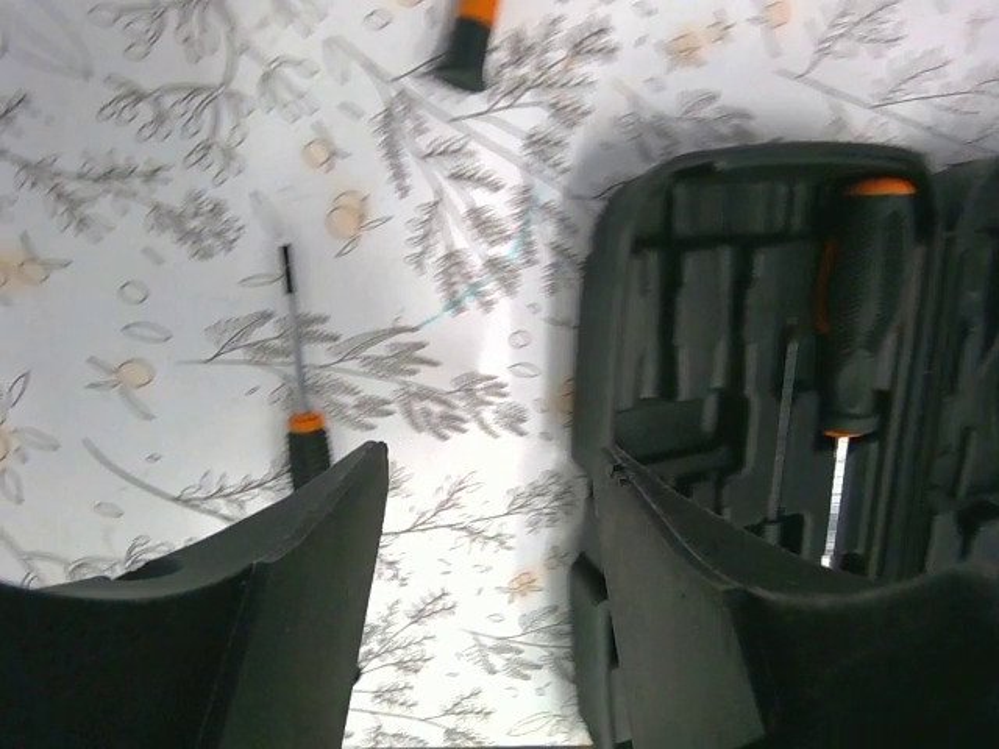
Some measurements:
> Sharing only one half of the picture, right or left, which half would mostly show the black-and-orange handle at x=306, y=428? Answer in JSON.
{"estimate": "left"}
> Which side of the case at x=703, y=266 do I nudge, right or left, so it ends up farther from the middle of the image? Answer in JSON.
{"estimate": "left"}
